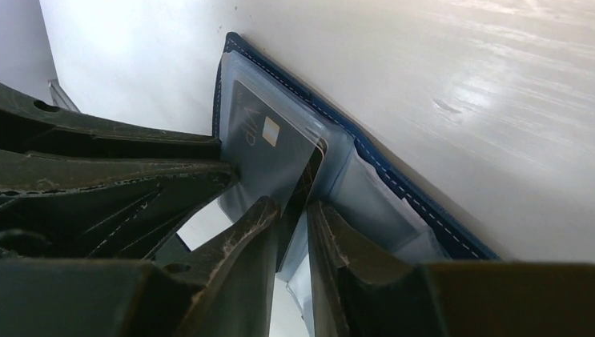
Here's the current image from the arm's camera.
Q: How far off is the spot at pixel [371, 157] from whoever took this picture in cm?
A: Approx. 12.3 centimetres.
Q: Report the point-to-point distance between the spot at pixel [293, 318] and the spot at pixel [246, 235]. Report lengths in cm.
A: Approx. 13.1 centimetres.
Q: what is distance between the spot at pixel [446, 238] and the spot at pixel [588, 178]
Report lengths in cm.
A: Approx. 4.1 centimetres.
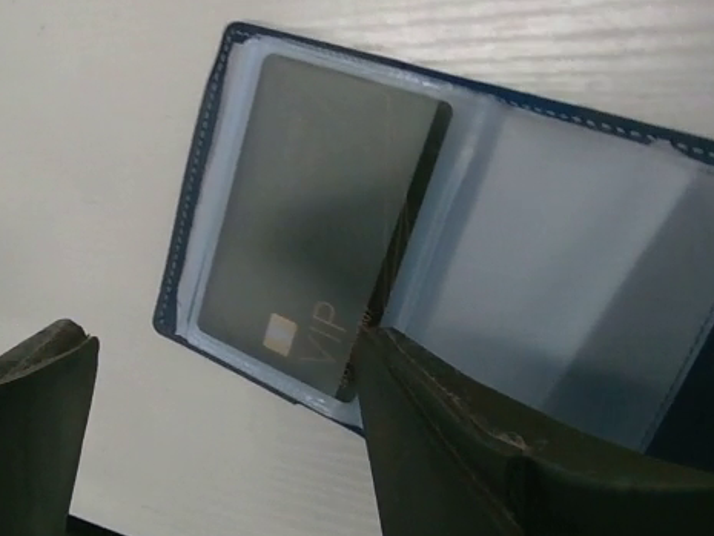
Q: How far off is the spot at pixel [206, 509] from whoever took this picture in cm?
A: Approx. 23.1 centimetres.
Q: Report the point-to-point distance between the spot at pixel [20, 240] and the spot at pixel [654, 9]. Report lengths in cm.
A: Approx. 22.4 centimetres.
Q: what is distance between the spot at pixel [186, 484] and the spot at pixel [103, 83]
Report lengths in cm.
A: Approx. 14.7 centimetres.
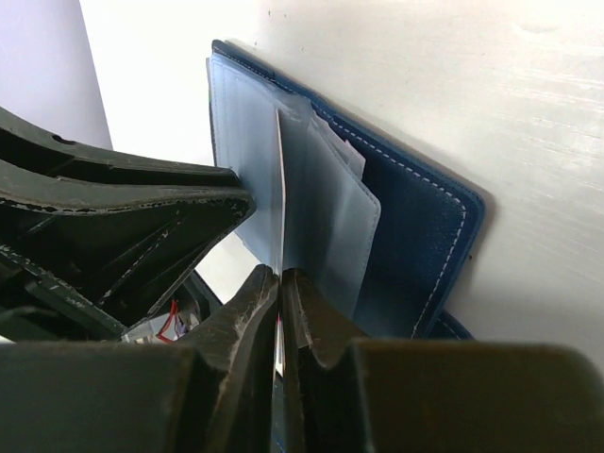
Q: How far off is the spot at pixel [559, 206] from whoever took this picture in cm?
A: Approx. 9.0 centimetres.
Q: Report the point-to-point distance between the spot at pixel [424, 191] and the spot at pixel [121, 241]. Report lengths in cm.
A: Approx. 11.5 centimetres.
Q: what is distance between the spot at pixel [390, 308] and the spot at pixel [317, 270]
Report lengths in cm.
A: Approx. 3.0 centimetres.
